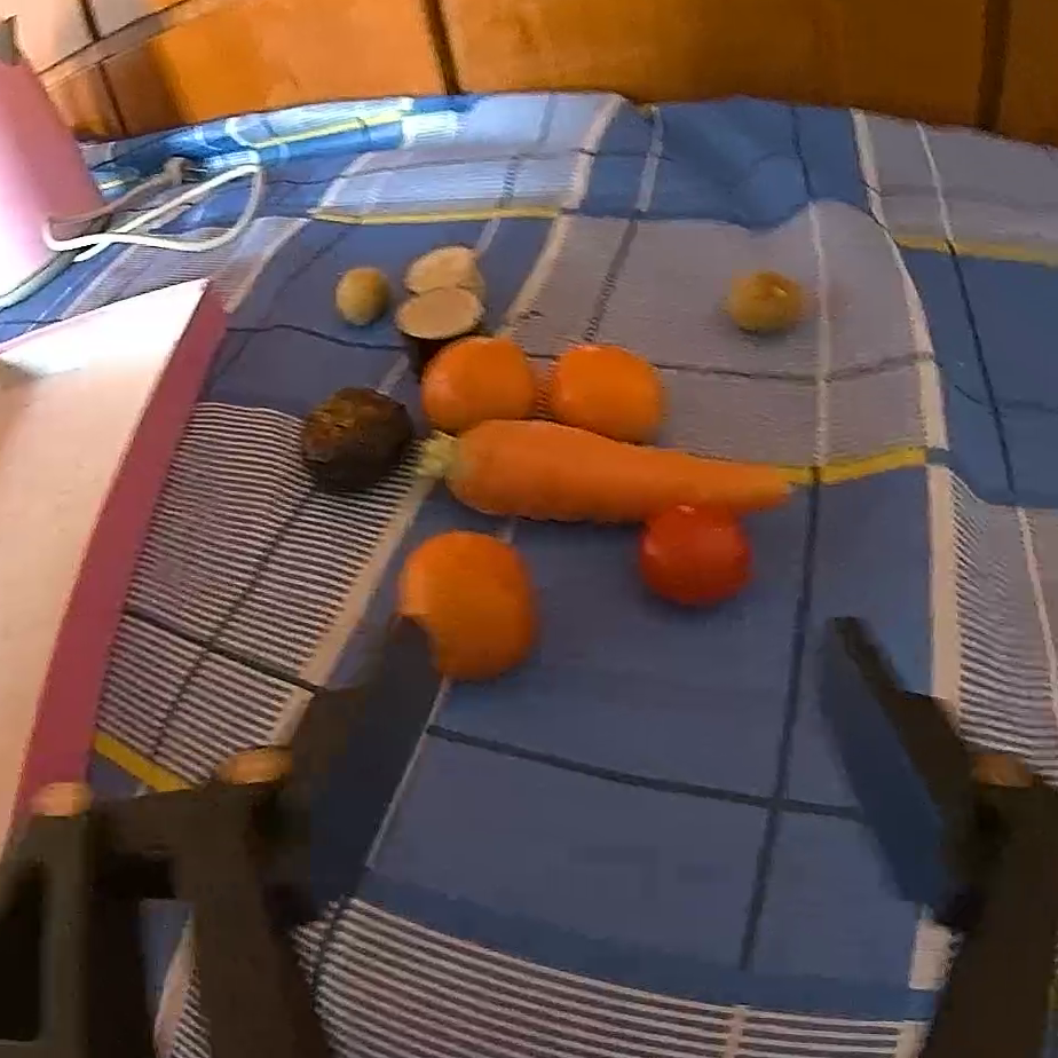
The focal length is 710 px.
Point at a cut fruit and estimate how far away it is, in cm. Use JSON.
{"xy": [443, 314], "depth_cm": 27.1}
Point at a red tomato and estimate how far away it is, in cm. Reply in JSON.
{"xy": [695, 554], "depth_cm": 18.6}
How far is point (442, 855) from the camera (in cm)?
14.5
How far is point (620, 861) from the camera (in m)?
0.143
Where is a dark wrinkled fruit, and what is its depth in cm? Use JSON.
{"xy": [355, 436], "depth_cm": 23.0}
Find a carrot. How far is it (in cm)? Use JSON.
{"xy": [607, 480], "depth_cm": 20.7}
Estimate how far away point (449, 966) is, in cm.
12.4
